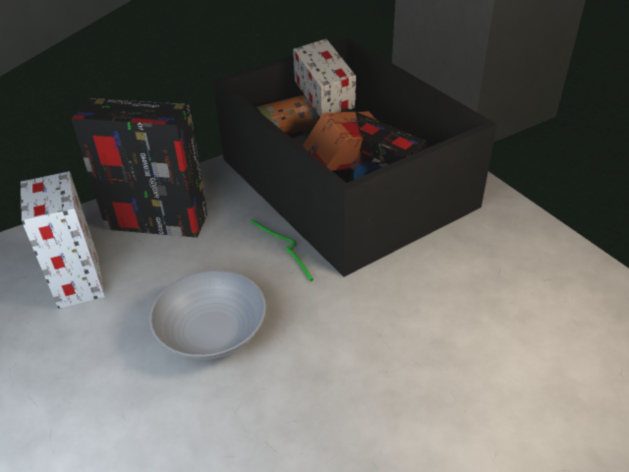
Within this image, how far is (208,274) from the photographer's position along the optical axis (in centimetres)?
97.2

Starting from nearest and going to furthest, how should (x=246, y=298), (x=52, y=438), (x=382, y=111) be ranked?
(x=52, y=438)
(x=246, y=298)
(x=382, y=111)

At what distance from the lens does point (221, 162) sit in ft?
4.138

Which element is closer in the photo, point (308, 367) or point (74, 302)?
point (308, 367)

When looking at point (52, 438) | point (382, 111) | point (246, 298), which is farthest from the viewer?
point (382, 111)

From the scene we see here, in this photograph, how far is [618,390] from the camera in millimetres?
845

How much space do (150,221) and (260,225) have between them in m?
0.184

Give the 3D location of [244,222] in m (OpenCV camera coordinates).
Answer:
(-0.122, -0.023, 1.122)

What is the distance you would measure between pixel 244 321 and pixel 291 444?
21.1 cm

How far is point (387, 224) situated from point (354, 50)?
42.6 centimetres

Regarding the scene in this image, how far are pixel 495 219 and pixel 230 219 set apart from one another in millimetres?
459

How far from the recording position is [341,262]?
1002mm

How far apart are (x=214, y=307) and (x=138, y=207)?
0.232 meters

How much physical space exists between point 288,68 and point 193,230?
0.369m

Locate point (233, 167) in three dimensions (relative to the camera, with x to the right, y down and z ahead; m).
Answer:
(-0.155, -0.131, 1.241)

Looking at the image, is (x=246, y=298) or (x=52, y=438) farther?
(x=246, y=298)

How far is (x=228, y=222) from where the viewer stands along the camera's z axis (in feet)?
3.686

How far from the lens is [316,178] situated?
96.1 centimetres

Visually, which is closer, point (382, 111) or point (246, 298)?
point (246, 298)

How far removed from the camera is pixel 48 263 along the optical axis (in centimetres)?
92.2

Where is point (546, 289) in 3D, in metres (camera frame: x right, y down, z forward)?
(0.355, 0.082, 0.985)

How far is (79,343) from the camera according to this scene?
928mm

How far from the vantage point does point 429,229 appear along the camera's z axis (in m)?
1.082
